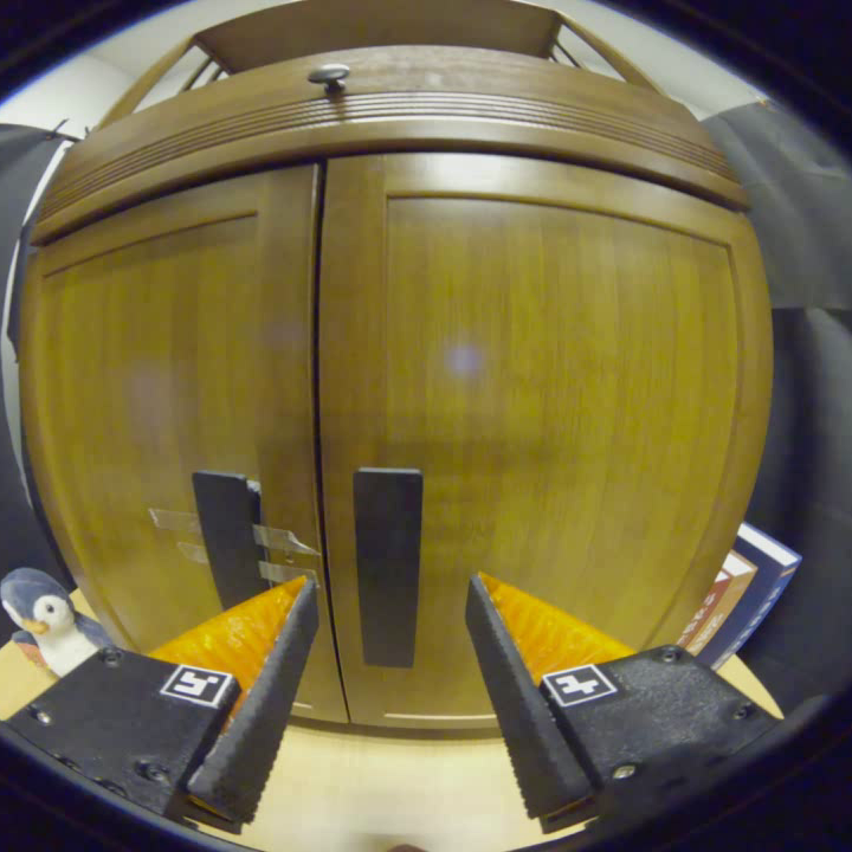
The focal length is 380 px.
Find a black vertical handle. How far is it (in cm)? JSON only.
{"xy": [389, 489], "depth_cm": 16.8}
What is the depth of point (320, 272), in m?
0.174
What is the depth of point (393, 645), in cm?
19.1
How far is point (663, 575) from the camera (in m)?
0.197
